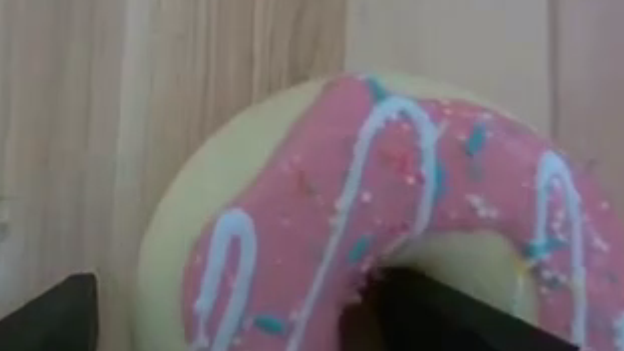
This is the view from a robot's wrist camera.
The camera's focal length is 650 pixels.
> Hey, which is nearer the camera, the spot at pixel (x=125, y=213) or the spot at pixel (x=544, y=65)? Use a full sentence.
Of the spot at pixel (x=125, y=213) and the spot at pixel (x=544, y=65), the lower depth value goes to the spot at pixel (x=125, y=213).
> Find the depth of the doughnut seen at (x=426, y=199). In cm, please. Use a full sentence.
From the look of it, the doughnut seen at (x=426, y=199) is 10.1 centimetres from the camera.
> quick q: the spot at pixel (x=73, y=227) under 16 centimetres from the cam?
yes
